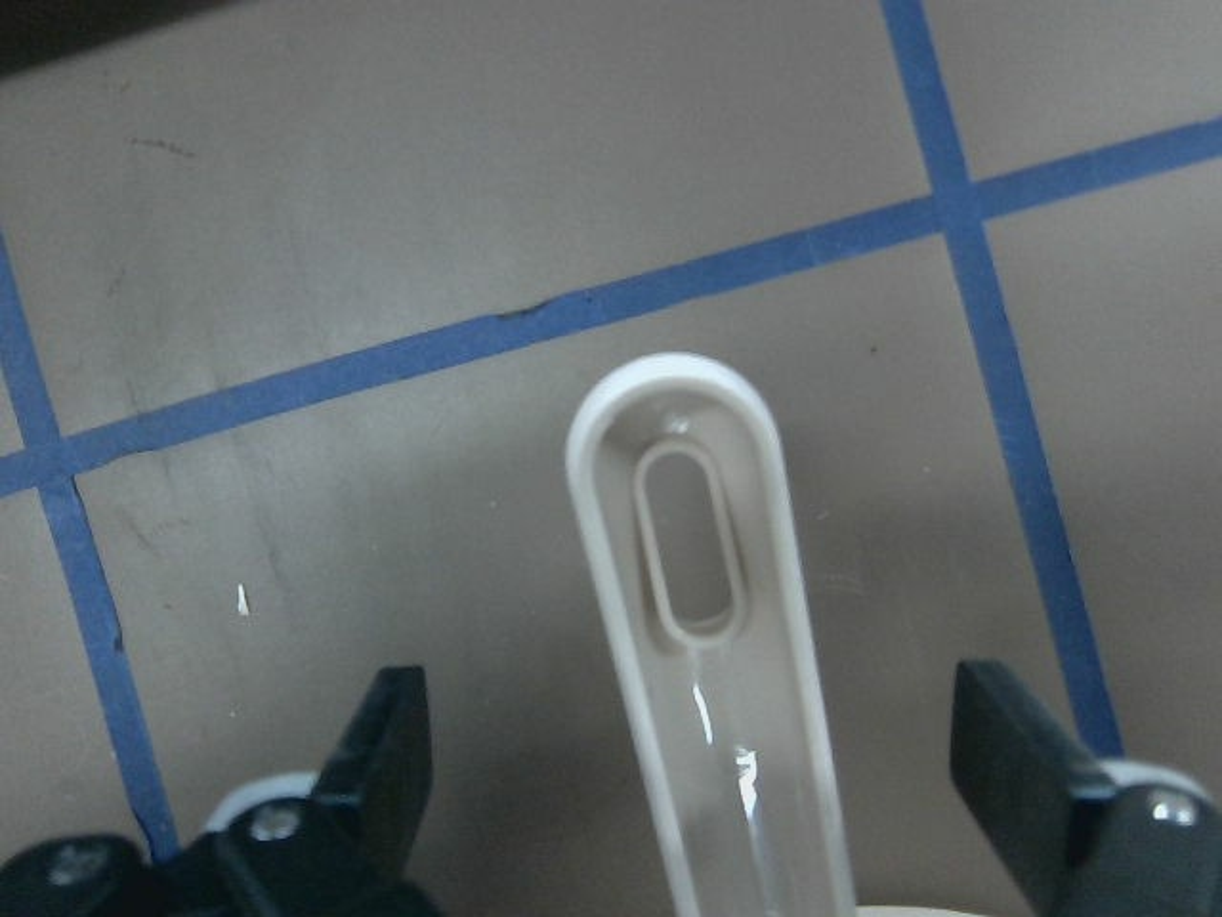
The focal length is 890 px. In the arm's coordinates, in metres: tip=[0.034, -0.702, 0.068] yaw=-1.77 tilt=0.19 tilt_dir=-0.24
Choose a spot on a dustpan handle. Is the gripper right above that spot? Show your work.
Dustpan handle: pixel (697, 575)
Going straight down, the gripper lands at: (676, 605)
Offset right in the picture ≈ 0.006 m
Offset up in the picture ≈ 0.007 m
Picture right, in the arm's axes = (cos(yaw), sin(yaw)) = (cos(-1.77), sin(-1.77)) = (-0.198, -0.980)
Picture up, in the arm's axes = (-sin(yaw), cos(yaw)) = (0.980, -0.198)
Move = offset right × picture right + offset up × picture up = 0.006 × (-0.198, -0.980) + 0.007 × (0.980, -0.198) = (0.006, -0.007) m
Goal = tip + move = (0.034, -0.702) + (0.006, -0.007) = (0.040, -0.709) m
Length of the move = √(0.006² + (-0.007)²) = 0.009 m
Lined up (within 0.02 m)? 0.009 < 0.02, so yes
